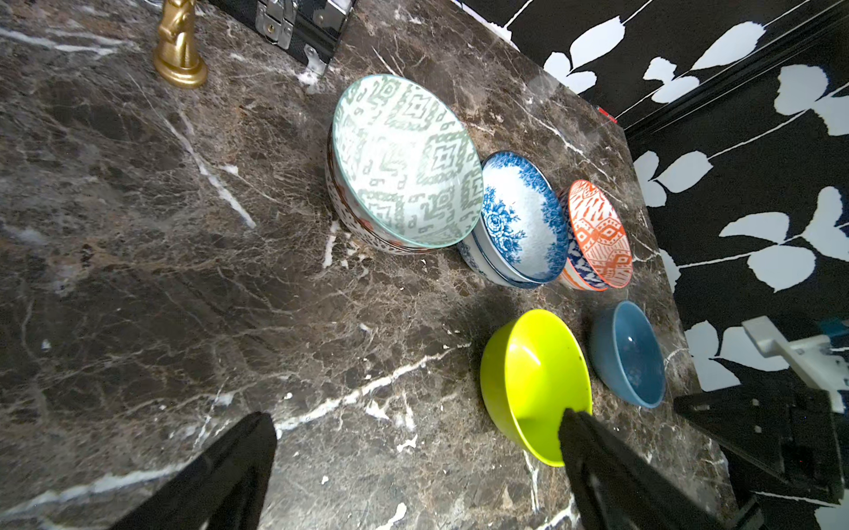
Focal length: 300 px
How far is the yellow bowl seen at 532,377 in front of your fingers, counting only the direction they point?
Roughly 14.6 cm ahead of the tips.
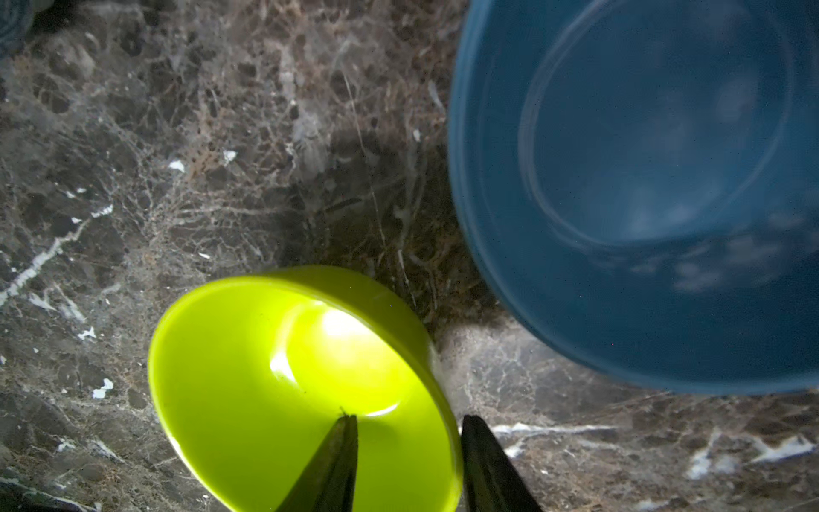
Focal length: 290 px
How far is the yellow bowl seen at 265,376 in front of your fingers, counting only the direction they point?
Roughly 3.3 cm ahead of the tips.
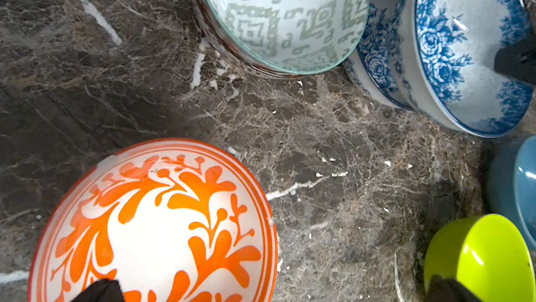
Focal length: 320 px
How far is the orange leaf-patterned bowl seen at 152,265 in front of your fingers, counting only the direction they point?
Roughly 6.7 cm ahead of the tips.
